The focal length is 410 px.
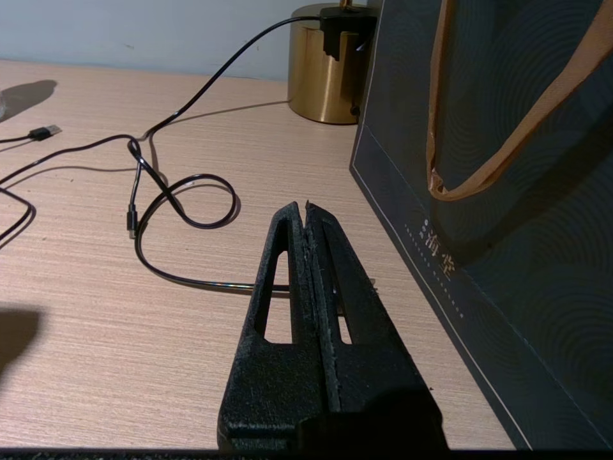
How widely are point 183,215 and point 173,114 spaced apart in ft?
0.621

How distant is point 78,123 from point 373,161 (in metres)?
0.345

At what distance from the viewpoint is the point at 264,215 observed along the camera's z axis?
0.371 meters

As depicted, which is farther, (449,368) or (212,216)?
(212,216)

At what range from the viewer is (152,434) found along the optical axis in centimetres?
22.1

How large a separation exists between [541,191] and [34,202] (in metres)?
0.388

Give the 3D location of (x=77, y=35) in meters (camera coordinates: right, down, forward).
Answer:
(-0.330, -0.280, 0.565)

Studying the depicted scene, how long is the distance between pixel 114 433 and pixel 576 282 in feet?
0.800

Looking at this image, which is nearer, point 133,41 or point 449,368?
point 449,368

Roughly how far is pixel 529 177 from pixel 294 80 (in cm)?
36.3

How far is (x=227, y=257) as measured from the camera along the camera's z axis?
33.0cm

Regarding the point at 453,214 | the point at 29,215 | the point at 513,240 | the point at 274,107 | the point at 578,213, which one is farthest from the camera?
the point at 274,107

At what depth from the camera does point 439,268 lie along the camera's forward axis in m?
0.300

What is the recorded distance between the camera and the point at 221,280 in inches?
12.23

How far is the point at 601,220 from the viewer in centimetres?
17.8

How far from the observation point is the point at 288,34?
0.560 meters

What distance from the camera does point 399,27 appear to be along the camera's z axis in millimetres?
299

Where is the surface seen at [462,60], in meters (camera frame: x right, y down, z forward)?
(0.085, -0.094, 0.238)

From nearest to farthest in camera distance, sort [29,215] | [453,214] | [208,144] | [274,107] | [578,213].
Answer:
[578,213]
[453,214]
[29,215]
[208,144]
[274,107]

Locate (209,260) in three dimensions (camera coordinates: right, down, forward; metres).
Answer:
(-0.078, 0.025, 0.324)

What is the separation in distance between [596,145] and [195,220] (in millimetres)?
282

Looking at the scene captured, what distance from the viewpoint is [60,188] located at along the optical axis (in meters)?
0.372

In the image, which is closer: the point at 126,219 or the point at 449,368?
the point at 449,368
